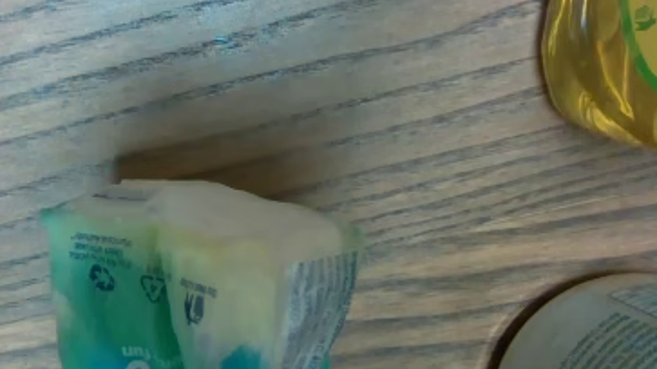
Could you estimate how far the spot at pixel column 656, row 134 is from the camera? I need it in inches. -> About 4.8 inches.
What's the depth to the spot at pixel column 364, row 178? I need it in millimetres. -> About 142 millimetres.
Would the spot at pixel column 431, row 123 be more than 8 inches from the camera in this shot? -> No.
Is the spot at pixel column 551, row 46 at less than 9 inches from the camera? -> Yes.
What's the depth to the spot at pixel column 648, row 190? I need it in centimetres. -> About 15.7 centimetres.
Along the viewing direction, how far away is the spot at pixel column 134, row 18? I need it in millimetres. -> About 127 millimetres.
